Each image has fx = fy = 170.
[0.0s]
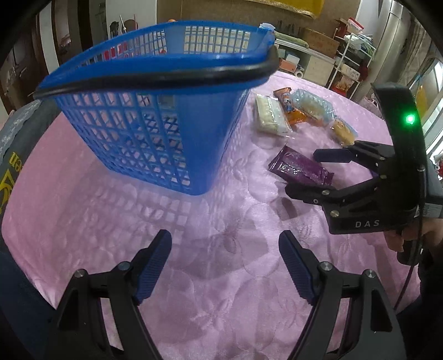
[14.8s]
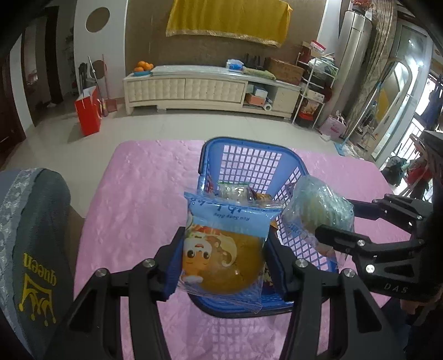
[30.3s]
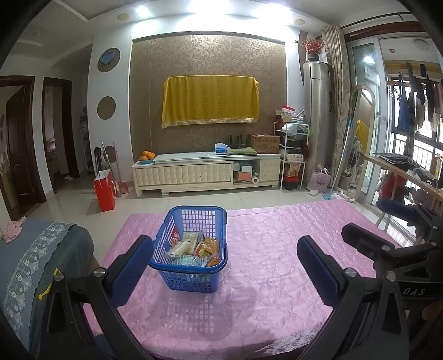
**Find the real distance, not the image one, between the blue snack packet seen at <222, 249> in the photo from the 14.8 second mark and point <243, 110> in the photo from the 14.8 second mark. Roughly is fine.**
Approx. 64 inches

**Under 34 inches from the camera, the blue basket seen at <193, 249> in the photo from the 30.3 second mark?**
Yes

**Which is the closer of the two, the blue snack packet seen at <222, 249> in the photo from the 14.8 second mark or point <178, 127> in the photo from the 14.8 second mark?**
The blue snack packet seen at <222, 249> in the photo from the 14.8 second mark

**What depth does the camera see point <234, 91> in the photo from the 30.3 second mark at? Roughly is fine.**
Approx. 69 inches

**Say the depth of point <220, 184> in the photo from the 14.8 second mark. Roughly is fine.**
Approx. 13 inches

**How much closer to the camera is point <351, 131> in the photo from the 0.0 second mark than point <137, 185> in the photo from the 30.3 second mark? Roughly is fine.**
59 inches

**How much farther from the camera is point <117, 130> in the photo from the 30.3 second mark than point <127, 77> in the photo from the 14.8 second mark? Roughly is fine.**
25 inches

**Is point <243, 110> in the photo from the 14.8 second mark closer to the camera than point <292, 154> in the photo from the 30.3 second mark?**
Yes

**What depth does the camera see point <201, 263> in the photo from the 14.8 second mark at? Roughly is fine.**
Approx. 3 inches

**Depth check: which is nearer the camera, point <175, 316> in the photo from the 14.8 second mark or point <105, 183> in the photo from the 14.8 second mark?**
Point <175, 316> in the photo from the 14.8 second mark

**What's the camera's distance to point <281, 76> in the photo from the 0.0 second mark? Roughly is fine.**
Approx. 14 inches

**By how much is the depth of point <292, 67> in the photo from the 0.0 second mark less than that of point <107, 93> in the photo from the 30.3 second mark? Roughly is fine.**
13 inches

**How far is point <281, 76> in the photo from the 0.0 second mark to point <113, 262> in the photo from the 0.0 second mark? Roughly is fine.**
Approx. 19 inches

